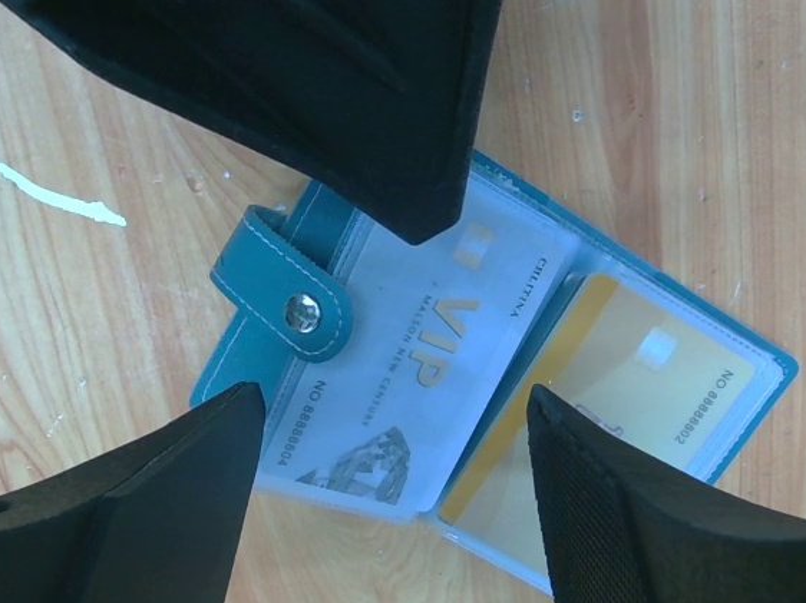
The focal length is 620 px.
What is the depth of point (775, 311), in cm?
19.3
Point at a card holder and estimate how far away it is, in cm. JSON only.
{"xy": [243, 360], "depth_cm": 16.1}
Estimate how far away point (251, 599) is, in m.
0.201
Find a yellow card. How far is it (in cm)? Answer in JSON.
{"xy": [650, 384], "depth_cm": 17.2}
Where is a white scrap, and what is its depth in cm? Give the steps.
Pixel: (62, 204)
Opposite edges: (1, 174), (127, 224)
Span in pixels = √((127 - 1)² + (224 - 174)²) = 136 px
True span ≈ 3.3 cm
Depth = focal length × true span / span in pixels = 620 × 3.3 / 136 = 15.0 cm
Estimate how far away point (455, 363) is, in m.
0.169
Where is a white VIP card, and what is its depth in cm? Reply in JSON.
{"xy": [428, 354], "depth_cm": 16.7}
